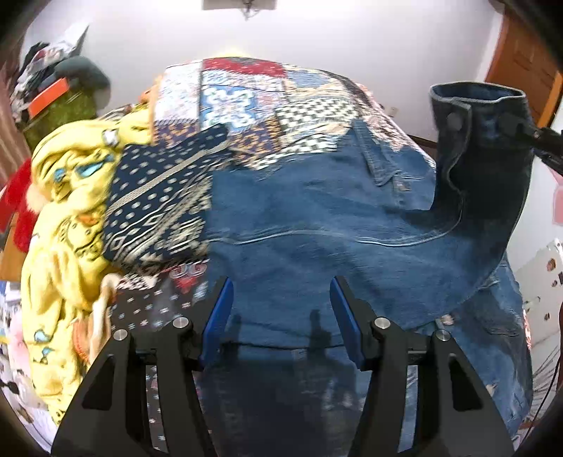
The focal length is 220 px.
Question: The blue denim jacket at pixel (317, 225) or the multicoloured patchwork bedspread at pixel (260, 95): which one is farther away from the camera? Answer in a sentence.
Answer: Between the multicoloured patchwork bedspread at pixel (260, 95) and the blue denim jacket at pixel (317, 225), the one that lies farther from the camera is the multicoloured patchwork bedspread.

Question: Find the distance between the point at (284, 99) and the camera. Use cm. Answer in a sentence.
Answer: The point at (284, 99) sits 48 centimetres from the camera.

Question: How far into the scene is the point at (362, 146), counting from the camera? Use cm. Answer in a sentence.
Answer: The camera sees the point at (362, 146) at a depth of 28 centimetres.

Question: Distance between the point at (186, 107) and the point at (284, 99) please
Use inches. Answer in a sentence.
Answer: Measured point to point, the point at (186, 107) and the point at (284, 99) are 10 inches apart.

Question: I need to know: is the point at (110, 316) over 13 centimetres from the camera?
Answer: yes

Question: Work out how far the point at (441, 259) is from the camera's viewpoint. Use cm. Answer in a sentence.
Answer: In camera coordinates, the point at (441, 259) has a depth of 22 centimetres.

